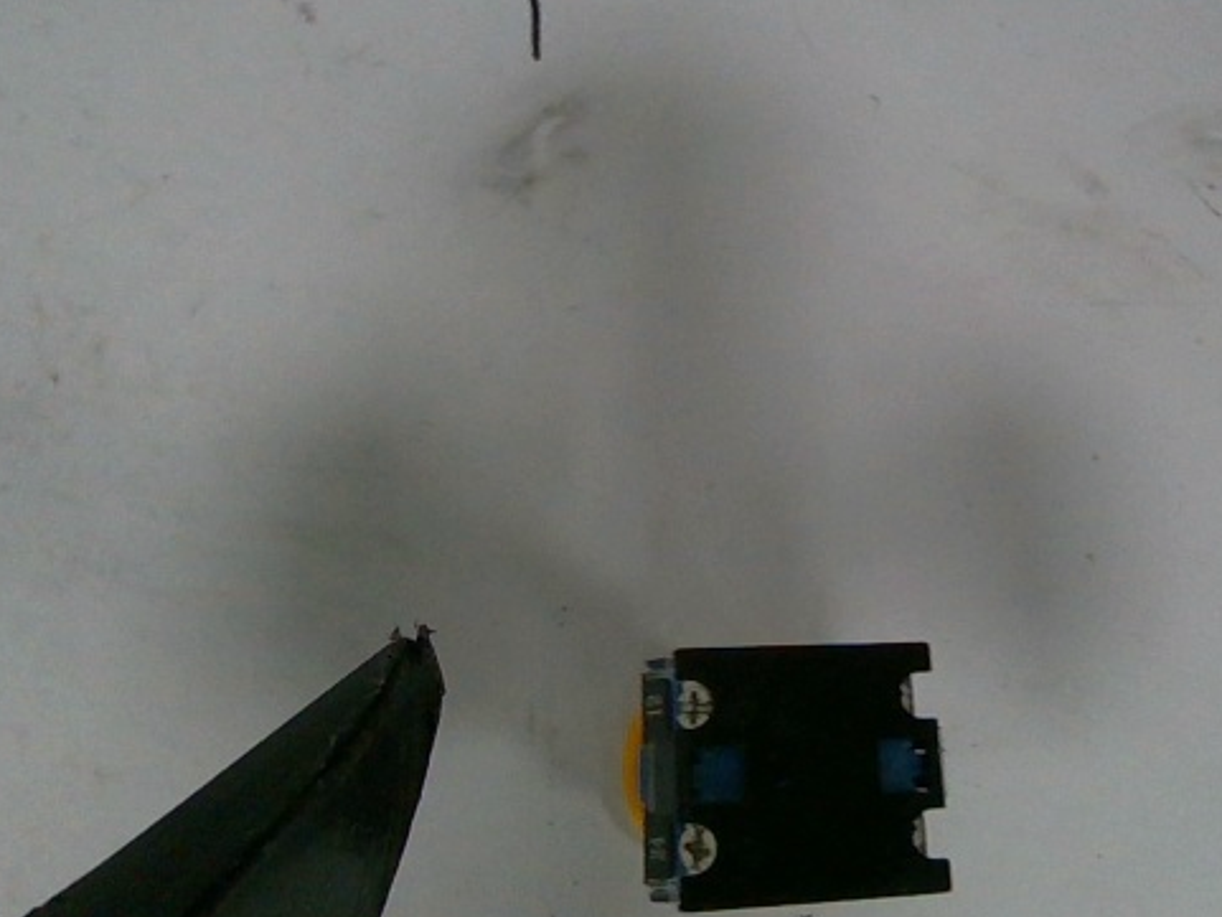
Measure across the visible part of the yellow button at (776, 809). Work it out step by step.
Actual size ≈ 2.9 cm
Edge pixels: (763, 647), (784, 905)
Size in pixels = √((784 - 763)² + (905 - 647)²) = 259 px
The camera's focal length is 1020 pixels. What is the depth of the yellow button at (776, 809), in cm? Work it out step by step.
Depth = focal length · actual size / size in pixels = 1020 · 2.9 / 259 = 11.4 cm
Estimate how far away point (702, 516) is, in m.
0.202
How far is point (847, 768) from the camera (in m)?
0.117
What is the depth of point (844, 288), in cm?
22.3
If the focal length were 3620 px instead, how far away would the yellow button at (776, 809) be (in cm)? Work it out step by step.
Depth = focal length · actual size / size in pixels = 3620 · 2.9 / 259 = 40.5 cm
